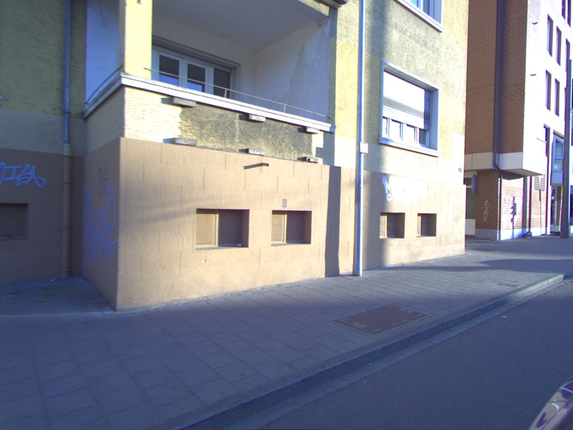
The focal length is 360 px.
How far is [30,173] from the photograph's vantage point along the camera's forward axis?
236 inches

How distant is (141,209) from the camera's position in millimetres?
4740

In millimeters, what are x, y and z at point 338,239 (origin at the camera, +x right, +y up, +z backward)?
(1068, -485, -7259)

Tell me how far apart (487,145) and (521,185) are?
3956mm

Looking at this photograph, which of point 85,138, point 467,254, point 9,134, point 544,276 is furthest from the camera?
point 467,254

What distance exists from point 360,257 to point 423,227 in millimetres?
3470

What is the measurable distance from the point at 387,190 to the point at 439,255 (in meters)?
2.99

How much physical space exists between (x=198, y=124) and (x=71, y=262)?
346 centimetres

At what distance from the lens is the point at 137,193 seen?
4.70m

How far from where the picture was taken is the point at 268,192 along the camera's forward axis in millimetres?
6071

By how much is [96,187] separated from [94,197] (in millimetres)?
213

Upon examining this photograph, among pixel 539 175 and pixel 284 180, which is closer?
pixel 284 180

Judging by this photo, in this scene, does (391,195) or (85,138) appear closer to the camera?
(85,138)

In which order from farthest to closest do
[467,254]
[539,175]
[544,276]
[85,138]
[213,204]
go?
1. [539,175]
2. [467,254]
3. [544,276]
4. [85,138]
5. [213,204]

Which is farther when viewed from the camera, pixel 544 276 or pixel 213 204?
pixel 544 276

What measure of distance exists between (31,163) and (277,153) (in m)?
4.16

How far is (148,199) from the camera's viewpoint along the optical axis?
189 inches

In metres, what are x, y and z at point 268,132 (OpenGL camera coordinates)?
(-0.31, 1.37, -6.12)

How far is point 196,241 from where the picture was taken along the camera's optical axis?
217 inches

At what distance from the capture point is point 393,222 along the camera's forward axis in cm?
886

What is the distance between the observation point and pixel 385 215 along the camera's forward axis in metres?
8.66

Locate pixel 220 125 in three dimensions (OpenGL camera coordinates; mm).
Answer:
(-1032, 1342, -5511)

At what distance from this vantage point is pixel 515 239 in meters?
16.5
